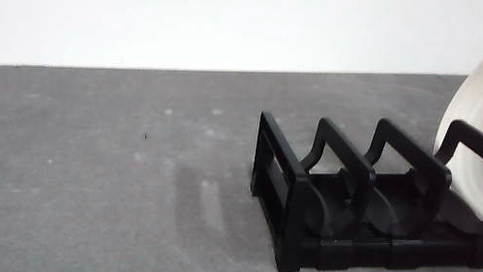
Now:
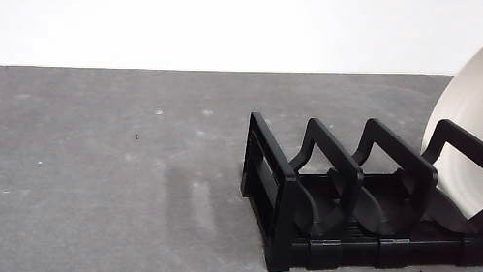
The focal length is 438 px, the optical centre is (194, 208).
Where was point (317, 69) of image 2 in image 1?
[328, 68]
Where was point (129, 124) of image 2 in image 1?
[138, 123]
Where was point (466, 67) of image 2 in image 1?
[480, 67]
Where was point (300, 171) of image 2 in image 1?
[311, 171]
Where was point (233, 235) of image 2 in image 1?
[243, 235]
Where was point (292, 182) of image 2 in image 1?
[303, 182]
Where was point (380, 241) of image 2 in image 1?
[392, 242]
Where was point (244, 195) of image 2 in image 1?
[254, 194]
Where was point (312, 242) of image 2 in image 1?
[322, 242]
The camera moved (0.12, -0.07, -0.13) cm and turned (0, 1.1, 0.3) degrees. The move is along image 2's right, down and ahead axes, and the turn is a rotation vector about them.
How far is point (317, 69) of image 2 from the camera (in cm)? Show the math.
Match in image 1: (328, 68)
Lens distortion: small
Corrected for the turn = (328, 68) rotated by (0, -1.1, -0.3) degrees = (318, 68)
Parallax in x = 318 - 317 = 1 px, too small to triangulate
Estimated depth ≈ 77.5 cm
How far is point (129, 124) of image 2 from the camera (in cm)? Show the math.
Match in image 1: (138, 123)
Lens distortion: small
Corrected for the turn = (138, 123) rotated by (0, -1.1, -0.3) degrees = (129, 123)
Parallax in y = 123 - 124 = -1 px, too small to triangulate
Estimated depth ≈ 53.6 cm
